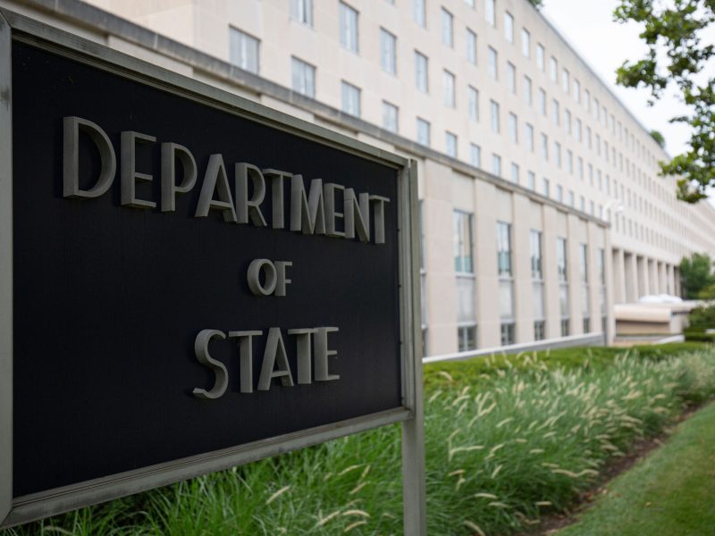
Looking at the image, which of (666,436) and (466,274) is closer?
(666,436)

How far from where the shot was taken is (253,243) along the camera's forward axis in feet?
10.3

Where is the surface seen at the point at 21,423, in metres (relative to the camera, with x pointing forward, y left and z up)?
(2.30, 0.99, -0.46)

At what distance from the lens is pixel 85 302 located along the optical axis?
248 cm

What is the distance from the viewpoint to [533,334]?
28.6 meters

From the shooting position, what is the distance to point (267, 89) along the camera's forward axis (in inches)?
606

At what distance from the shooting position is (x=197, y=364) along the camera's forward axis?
2.86 metres

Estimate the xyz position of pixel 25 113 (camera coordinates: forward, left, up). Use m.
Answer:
(2.36, 1.01, 0.47)

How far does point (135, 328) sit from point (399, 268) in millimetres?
1697

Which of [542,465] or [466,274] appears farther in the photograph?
[466,274]

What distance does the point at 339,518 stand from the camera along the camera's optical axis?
5.32 meters

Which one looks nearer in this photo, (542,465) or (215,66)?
(542,465)

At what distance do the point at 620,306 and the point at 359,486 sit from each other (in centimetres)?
5680

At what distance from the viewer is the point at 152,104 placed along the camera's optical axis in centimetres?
277

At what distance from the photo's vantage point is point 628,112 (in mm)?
66795

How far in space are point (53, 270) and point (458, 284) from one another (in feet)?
69.6

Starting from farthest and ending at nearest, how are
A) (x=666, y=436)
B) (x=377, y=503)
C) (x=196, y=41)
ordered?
1. (x=196, y=41)
2. (x=666, y=436)
3. (x=377, y=503)

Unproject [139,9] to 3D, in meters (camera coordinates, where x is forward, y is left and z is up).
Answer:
(19.61, 5.49, 6.53)

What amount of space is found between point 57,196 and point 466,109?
32781 mm

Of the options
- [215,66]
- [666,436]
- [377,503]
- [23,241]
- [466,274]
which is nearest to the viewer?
[23,241]

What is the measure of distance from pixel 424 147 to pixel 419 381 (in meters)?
17.4

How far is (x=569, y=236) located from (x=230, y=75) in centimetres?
2263

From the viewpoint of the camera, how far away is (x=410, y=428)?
13.2 ft
